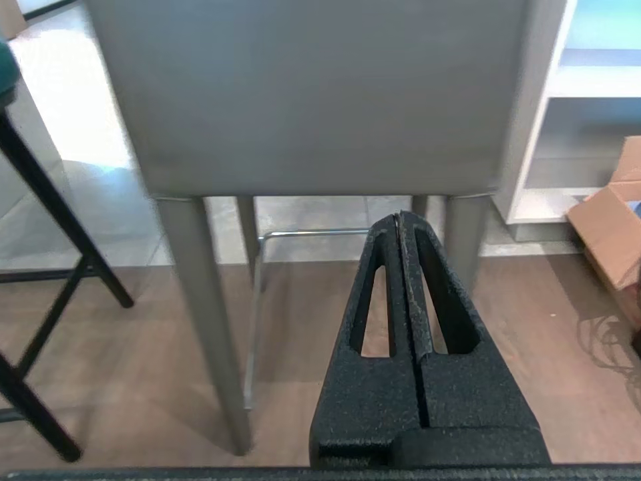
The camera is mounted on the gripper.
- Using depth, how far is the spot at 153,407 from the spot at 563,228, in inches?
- around 44.6 in
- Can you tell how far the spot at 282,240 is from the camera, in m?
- around 1.273 m
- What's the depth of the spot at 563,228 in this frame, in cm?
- around 118.1 cm
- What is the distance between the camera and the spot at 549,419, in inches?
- around 31.1 in
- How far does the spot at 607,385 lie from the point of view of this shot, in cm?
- around 83.7 cm
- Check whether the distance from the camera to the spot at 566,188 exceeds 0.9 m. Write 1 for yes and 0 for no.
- 1
